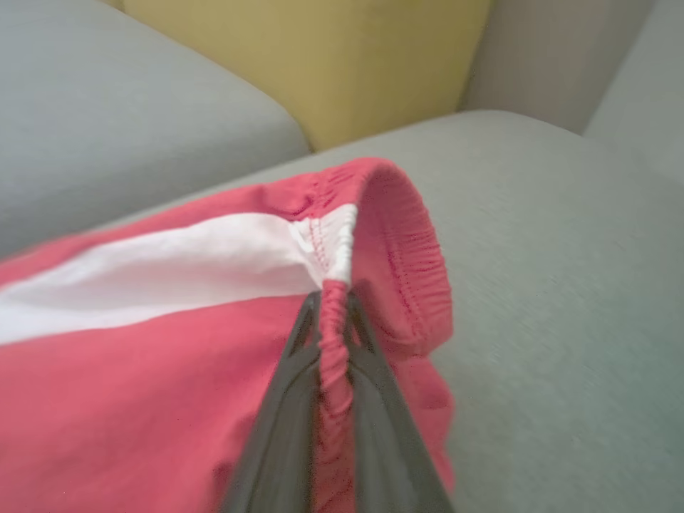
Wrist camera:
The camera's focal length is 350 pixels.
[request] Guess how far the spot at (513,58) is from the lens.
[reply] ~62.4 centimetres.
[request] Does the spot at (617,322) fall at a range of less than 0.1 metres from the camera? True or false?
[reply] False.
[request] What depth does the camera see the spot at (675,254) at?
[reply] ~32.7 centimetres.
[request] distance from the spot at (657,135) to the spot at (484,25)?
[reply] ~43.9 centimetres.
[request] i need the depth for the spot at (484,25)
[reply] ~61.2 centimetres.
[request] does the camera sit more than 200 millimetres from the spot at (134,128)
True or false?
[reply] True.
